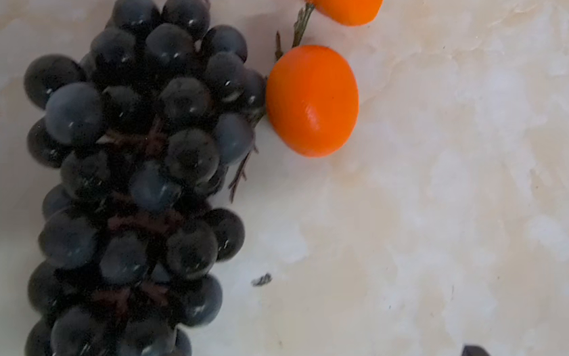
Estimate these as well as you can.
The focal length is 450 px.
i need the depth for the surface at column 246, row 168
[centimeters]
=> The camera is 20 cm from the surface at column 246, row 168.
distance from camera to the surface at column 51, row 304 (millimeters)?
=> Close to 156 mm.
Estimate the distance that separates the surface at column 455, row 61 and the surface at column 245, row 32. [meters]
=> 0.10 m
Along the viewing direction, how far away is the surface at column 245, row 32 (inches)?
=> 8 in from the camera.
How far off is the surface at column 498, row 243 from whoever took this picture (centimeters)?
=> About 21 cm from the camera.
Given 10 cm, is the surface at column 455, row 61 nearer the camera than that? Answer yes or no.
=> no
